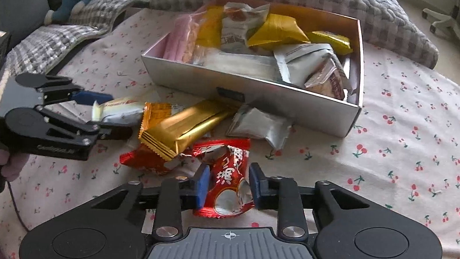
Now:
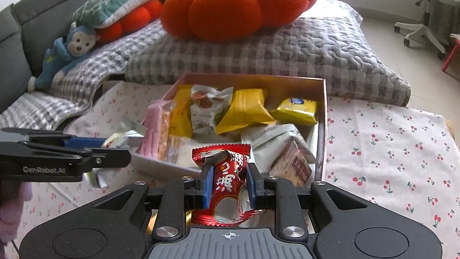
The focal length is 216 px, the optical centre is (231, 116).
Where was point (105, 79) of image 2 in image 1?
[129, 5]
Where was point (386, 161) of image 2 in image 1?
[414, 109]
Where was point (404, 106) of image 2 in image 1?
[431, 68]
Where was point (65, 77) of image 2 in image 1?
[85, 7]
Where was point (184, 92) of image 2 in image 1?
[215, 10]
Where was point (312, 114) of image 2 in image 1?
[347, 43]
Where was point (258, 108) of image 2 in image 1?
[294, 27]
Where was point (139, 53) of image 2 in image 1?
out of view
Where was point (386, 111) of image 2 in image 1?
[415, 67]
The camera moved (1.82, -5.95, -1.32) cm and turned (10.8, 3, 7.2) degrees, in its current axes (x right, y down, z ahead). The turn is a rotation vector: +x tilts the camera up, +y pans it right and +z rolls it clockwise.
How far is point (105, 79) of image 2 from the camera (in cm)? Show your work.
Match in image 1: (129, 5)
Lens distortion: too large to triangulate
Estimated depth ~ 49.2 cm
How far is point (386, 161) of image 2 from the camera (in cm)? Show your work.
Match in image 1: (414, 109)
Lens distortion: too large to triangulate
Estimated depth ~ 23.3 cm
